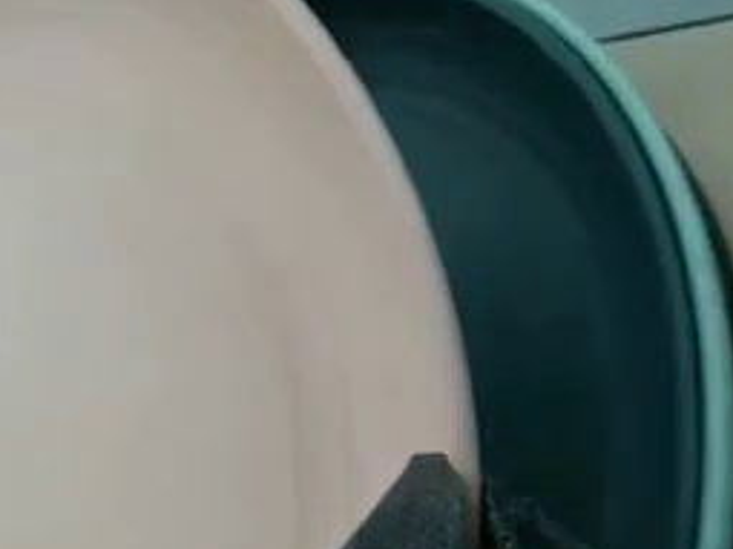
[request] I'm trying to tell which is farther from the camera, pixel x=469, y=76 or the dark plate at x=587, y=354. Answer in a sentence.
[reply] Out of pixel x=469, y=76 and the dark plate at x=587, y=354, the one further from the camera is pixel x=469, y=76.
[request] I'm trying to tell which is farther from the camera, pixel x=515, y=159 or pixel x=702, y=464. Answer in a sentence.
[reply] Out of pixel x=515, y=159 and pixel x=702, y=464, the one further from the camera is pixel x=515, y=159.
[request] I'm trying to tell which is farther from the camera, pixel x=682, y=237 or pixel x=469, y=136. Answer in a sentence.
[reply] Out of pixel x=682, y=237 and pixel x=469, y=136, the one further from the camera is pixel x=469, y=136.
